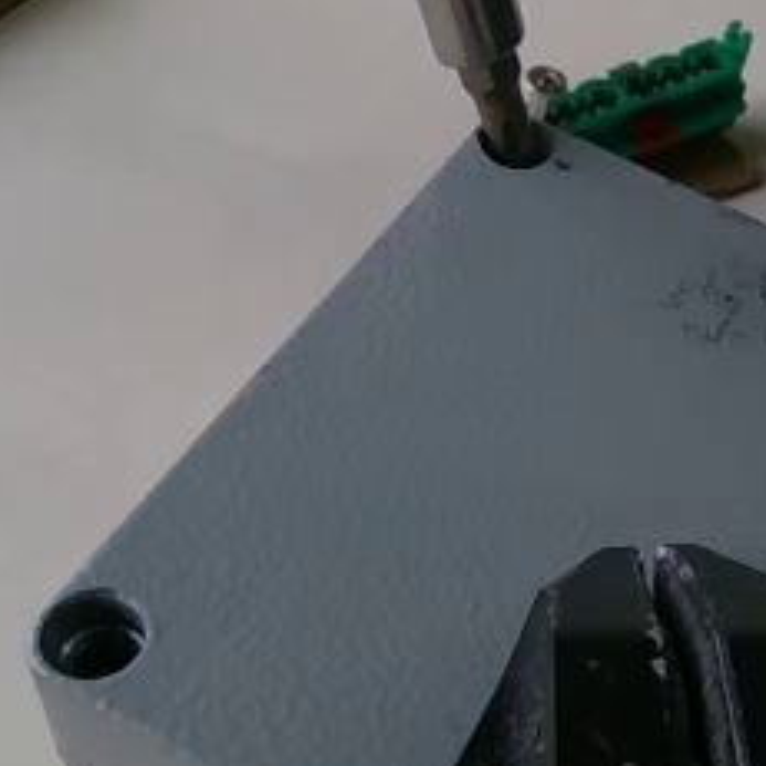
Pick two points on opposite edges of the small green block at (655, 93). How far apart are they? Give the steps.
Real span ≈ 1.3 cm
Opposite edges: (644, 64), (676, 145)
Span in pixels = √((676 - 644)² + (145 - 64)²) = 87 px
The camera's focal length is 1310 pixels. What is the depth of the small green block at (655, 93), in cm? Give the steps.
Depth = focal length × real span / span in pixels = 1310 × 1.3 / 87 = 19.6 cm
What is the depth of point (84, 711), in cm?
9.8
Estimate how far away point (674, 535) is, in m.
0.11
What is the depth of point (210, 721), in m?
0.10
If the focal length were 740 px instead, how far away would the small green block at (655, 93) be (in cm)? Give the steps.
Depth = focal length × real span / span in pixels = 740 × 1.3 / 87 = 11.1 cm
